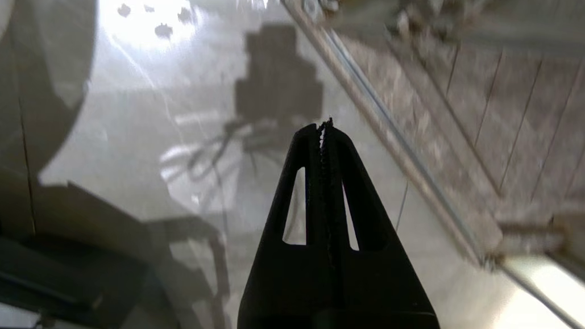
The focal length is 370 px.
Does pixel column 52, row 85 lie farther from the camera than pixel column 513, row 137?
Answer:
Nope.
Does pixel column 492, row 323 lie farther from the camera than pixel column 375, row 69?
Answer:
Yep.
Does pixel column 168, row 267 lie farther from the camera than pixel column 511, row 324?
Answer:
Nope.
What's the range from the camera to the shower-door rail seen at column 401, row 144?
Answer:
0.561 metres.
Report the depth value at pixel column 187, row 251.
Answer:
0.580 metres.
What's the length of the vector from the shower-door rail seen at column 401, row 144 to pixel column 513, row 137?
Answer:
0.222 metres.
